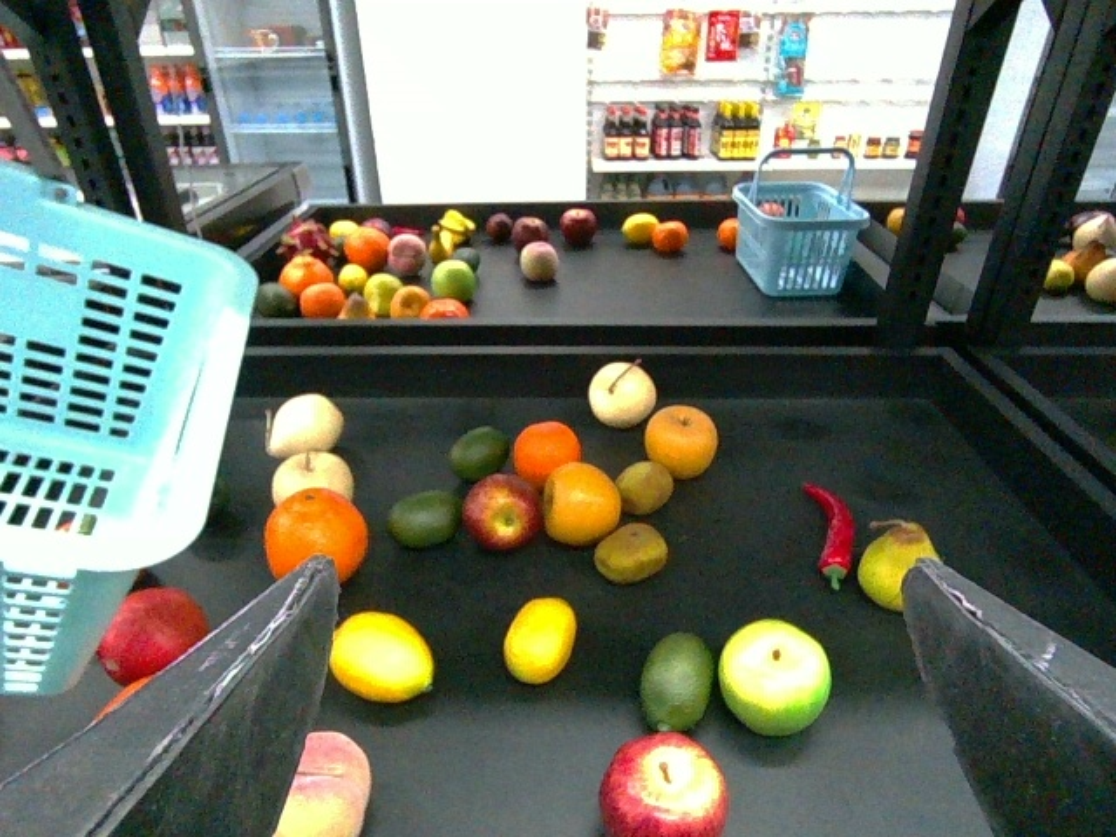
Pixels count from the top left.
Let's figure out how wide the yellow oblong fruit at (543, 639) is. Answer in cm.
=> ~5.7 centimeters
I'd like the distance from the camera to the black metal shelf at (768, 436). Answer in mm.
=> ~897 millimeters
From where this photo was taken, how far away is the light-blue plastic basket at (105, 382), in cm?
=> ~53.6 centimeters
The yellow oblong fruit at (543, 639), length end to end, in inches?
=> ~3.2 inches
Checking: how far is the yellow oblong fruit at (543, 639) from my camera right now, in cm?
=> ~56.7 centimeters
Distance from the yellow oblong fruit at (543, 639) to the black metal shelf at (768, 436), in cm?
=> ~46.3 centimeters
